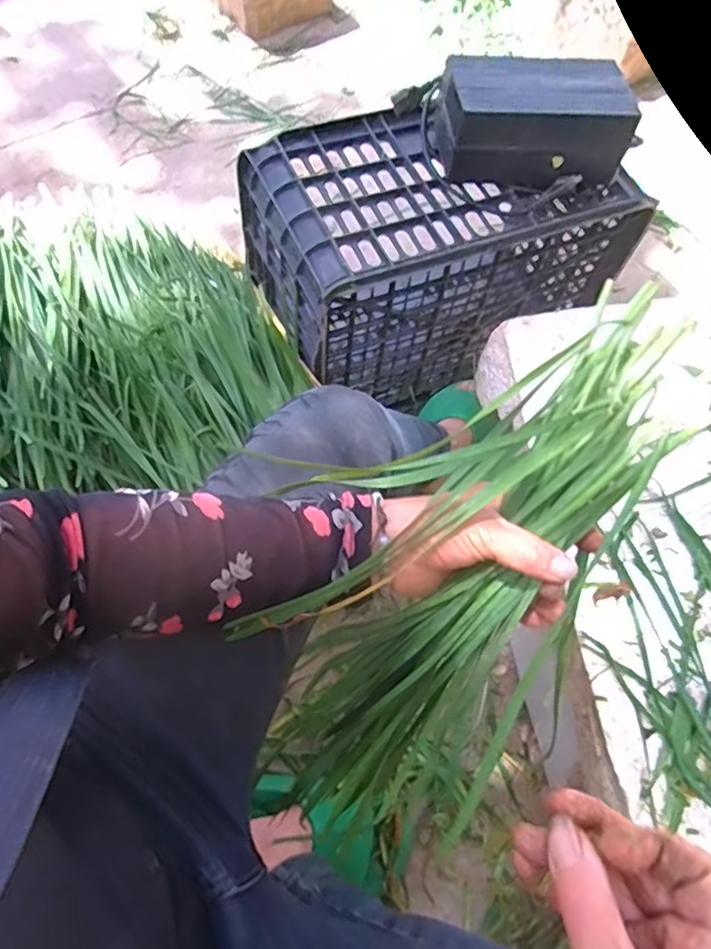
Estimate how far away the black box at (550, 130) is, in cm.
69.0
